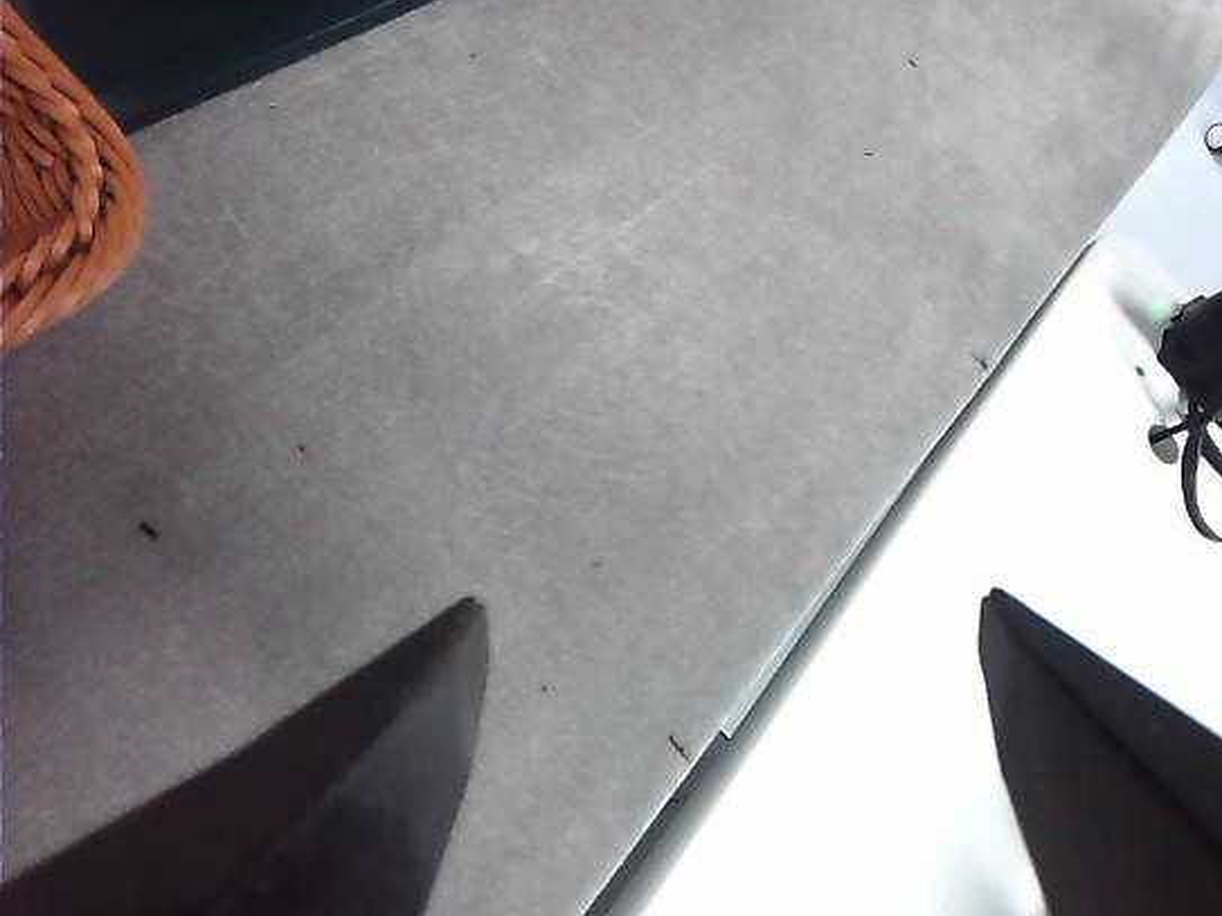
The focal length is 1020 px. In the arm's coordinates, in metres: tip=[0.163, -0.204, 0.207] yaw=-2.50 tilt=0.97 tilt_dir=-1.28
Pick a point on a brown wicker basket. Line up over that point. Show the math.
Brown wicker basket: pixel (73, 183)
Going straight down, the gripper lands at: (424, 814)
Gap right in the image ≈ -0.109 m
Gap up in the image ≈ 0.116 m
Image right, in the arm's axes = (cos(yaw), sin(yaw)) = (cos(-2.50), sin(-2.50)) = (-0.801, -0.598)
Image up, in the arm's axes = (-sin(yaw), cos(yaw)) = (0.598, -0.801)
Move = gap right · image right + gap up · image up = -0.109 · (-0.801, -0.598) + 0.116 · (0.598, -0.801) = (0.157, -0.028) m
New position = tip + move = (0.163, -0.204) + (0.157, -0.028) = (0.320, -0.232) m
Distance to move = √(0.157² + (-0.028)²) = 0.159 m
Already lined up (within 0.02 m)? 0.159 ≥ 0.02, so no
